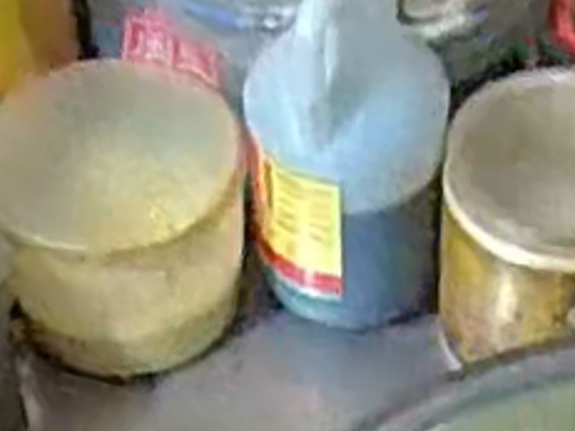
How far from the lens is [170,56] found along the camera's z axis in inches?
29.17

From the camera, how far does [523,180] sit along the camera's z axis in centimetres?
65.9

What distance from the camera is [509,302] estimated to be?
68.9cm

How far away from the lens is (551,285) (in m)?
0.667

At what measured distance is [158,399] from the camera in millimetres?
747

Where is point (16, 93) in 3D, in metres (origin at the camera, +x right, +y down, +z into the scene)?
(-0.120, -0.054, 0.717)

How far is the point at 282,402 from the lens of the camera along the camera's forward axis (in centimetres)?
75.4

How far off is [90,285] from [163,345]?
60 mm

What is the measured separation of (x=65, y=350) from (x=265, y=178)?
120 mm

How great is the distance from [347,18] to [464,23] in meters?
0.150

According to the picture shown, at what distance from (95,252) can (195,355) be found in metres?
0.098

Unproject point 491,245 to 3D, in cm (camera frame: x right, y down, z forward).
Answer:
(8.4, 1.2, 65.7)

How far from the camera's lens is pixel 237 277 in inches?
29.12

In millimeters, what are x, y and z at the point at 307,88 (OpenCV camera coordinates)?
(8, -50, 639)

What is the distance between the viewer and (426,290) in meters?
0.731

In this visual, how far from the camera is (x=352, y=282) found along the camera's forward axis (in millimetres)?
712
